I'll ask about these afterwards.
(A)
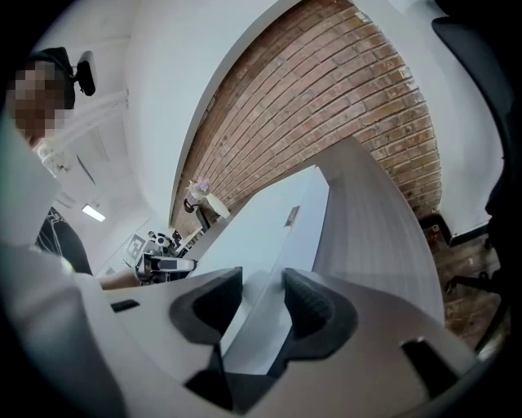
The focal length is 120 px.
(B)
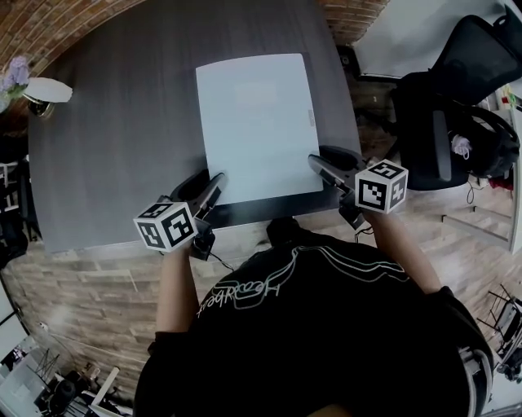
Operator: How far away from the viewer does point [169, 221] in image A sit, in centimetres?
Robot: Approximately 310.4 cm.
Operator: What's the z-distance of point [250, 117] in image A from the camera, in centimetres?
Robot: Approximately 64.4 cm.
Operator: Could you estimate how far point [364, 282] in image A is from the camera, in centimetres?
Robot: Approximately 8.7 cm.
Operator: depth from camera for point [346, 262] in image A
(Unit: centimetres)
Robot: Approximately 11.7 cm.
